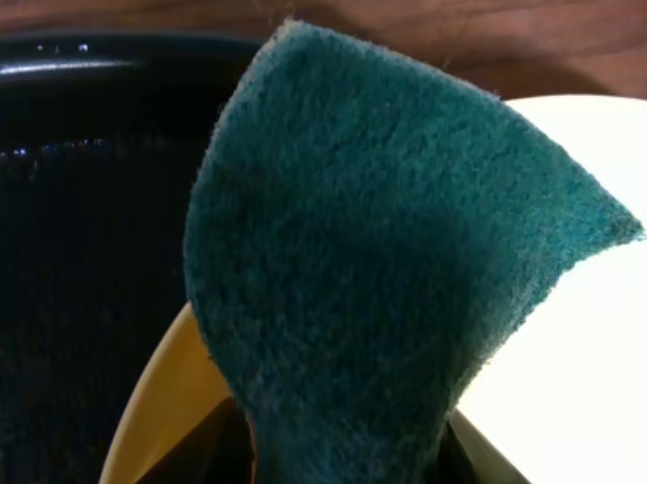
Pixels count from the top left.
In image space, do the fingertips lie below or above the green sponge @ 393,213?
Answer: below
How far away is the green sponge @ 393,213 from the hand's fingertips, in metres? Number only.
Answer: 0.05
